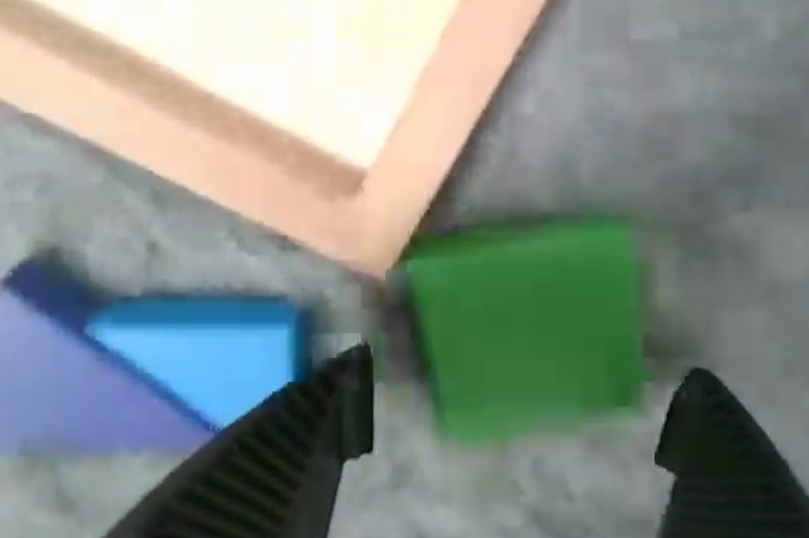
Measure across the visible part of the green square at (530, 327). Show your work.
True span ~ 3.4 cm
Opposite edges: (512, 221), (548, 428)
Span in the image = sqrt((548 - 512)**2 + (428 - 221)**2) = 210 px
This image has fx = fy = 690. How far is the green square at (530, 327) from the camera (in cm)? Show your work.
Distance = focal length * true span / span in the image = 690 * 3.4 / 210 = 11.2 cm
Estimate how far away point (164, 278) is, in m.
0.119
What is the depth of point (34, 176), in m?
0.111
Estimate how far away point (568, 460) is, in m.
0.135
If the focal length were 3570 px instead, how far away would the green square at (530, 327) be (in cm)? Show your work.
Distance = focal length * true span / span in the image = 3570 * 3.4 / 210 = 57.8 cm
